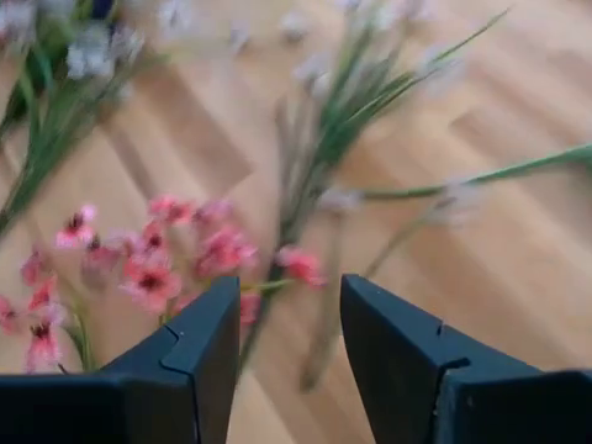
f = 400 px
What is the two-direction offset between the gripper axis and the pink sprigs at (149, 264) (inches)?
3.6 to the left / 3.1 down
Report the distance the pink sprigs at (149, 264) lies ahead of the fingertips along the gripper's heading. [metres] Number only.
0.171
